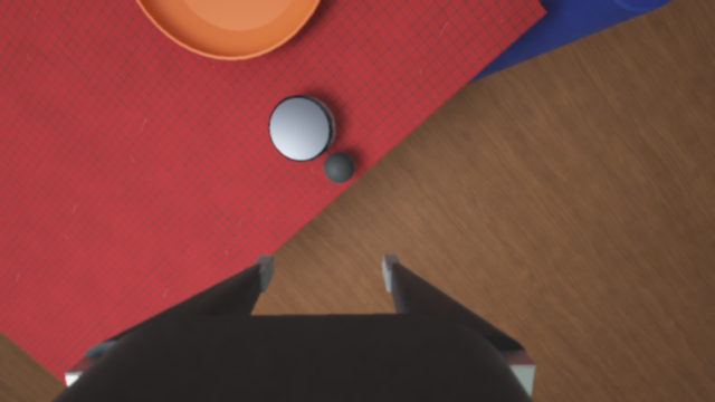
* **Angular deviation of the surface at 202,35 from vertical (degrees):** 64°
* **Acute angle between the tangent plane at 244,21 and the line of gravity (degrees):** 90°
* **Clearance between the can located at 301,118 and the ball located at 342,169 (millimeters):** 6 millimeters
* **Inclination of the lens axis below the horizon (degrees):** 74°
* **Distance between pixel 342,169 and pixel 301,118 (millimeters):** 82 millimeters
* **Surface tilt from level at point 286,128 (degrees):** 0°
